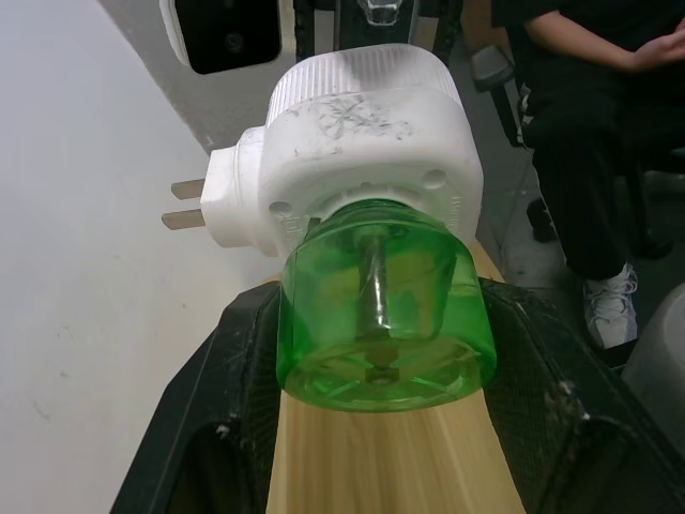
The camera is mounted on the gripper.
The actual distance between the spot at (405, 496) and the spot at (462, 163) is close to 0.239 m.
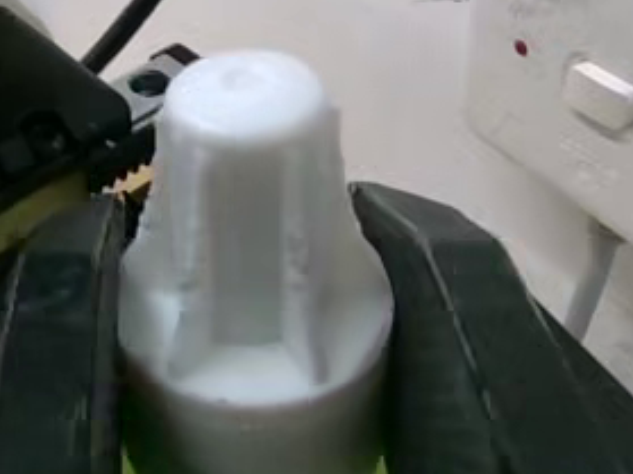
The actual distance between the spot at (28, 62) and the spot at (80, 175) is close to 0.019 m.
